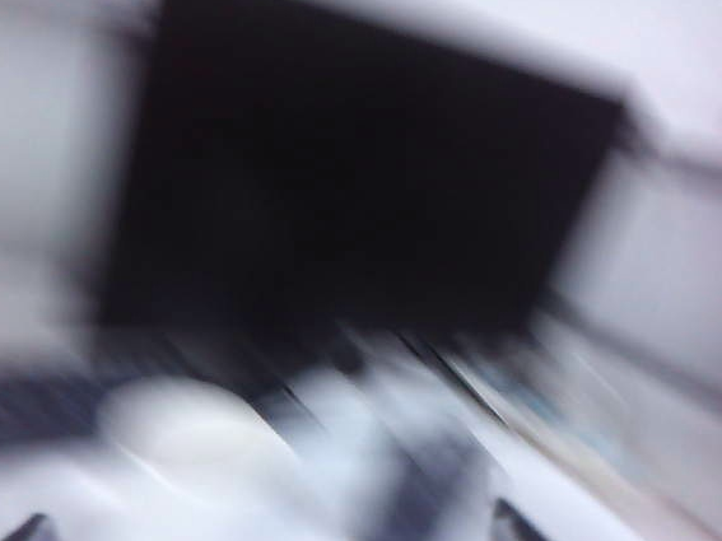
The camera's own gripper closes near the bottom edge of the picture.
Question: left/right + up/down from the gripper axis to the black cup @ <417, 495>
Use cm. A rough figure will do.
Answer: 8 cm right / 27 cm down

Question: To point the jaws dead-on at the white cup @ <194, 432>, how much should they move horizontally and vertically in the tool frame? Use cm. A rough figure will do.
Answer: 7 cm left / 16 cm down

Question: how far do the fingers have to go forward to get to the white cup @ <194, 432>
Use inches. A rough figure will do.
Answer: 8 in

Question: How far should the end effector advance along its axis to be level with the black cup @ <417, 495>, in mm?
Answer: 244 mm

